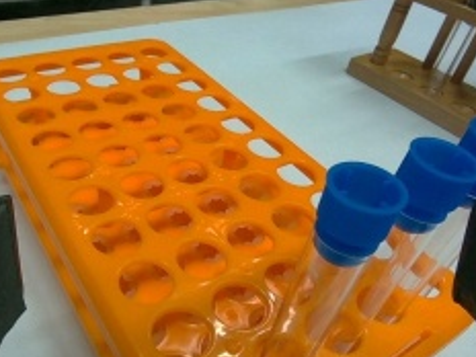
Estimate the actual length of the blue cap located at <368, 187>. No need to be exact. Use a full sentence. The estimate for the length of the blue cap located at <368, 187> is 1 inch.
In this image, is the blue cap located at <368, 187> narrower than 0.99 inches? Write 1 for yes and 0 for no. 1
